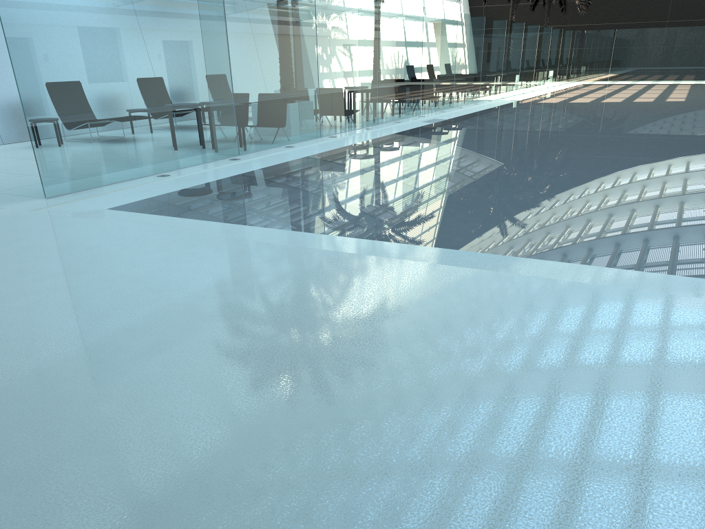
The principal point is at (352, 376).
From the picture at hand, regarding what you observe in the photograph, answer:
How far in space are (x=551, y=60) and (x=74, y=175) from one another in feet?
97.6

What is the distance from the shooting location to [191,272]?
15.4ft

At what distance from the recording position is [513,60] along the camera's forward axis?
80.4 ft

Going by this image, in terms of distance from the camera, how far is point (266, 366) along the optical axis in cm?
323

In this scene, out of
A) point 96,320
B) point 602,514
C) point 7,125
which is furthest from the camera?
point 7,125

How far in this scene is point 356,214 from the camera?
654cm

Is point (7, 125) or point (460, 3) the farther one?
point (460, 3)

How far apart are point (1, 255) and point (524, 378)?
15.1ft

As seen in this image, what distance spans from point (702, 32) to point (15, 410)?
1577 inches

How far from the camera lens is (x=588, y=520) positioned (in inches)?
83.0

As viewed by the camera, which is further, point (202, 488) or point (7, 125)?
point (7, 125)

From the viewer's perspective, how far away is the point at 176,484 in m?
2.34

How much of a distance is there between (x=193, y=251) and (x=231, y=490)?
135 inches

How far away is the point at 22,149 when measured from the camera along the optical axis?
11975 millimetres

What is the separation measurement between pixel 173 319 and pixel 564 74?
37168 millimetres

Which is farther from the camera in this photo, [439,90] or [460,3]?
[460,3]

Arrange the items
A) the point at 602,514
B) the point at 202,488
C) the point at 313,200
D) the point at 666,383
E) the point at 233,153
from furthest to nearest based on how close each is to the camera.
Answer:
1. the point at 233,153
2. the point at 313,200
3. the point at 666,383
4. the point at 202,488
5. the point at 602,514

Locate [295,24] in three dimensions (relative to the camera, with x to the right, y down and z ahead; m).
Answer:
(-1.06, -6.54, 11.16)

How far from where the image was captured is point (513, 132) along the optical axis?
43.3 feet

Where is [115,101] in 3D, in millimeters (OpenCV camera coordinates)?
(-3168, -3666, 8016)

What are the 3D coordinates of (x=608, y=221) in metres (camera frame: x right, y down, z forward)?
(2.58, -1.56, 6.04)

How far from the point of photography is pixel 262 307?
4000mm

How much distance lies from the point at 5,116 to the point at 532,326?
44.2 ft
